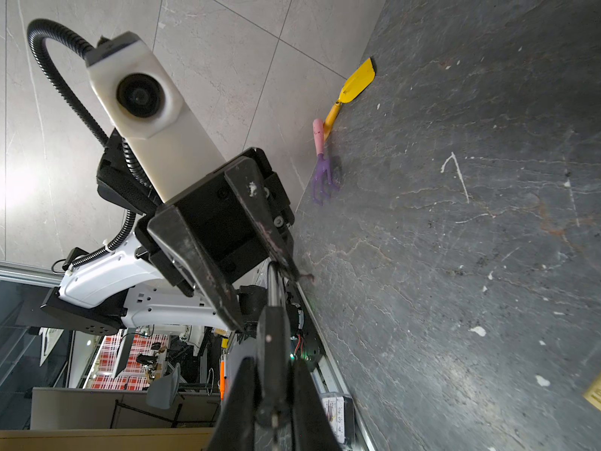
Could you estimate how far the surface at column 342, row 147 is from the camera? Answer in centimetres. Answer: 57.0 cm.
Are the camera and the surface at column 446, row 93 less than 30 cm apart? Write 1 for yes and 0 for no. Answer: 0
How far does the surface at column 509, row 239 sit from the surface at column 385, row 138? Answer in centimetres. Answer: 25.0 cm.
